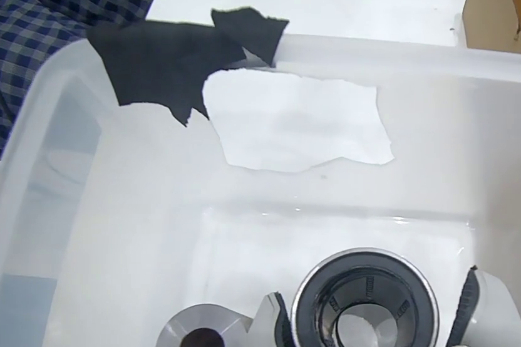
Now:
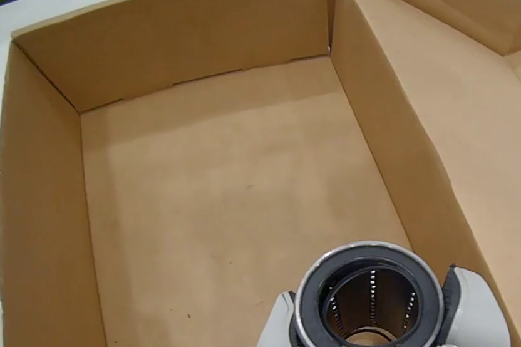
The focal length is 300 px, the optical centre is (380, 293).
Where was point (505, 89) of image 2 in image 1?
out of view
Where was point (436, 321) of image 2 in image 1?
moved
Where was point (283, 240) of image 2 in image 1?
out of view
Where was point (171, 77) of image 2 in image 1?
out of view
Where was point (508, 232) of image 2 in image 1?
out of view
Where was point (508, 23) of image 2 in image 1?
out of view
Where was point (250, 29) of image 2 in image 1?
out of view
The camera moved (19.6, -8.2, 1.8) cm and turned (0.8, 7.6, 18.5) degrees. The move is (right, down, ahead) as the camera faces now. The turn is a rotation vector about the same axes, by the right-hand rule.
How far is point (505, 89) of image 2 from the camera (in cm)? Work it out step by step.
In image 1: out of view, so can't triangulate
Depth ≈ 25.4 cm
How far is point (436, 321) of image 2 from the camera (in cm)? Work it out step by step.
In image 1: it moved, so can't triangulate
Depth ≈ 10.3 cm
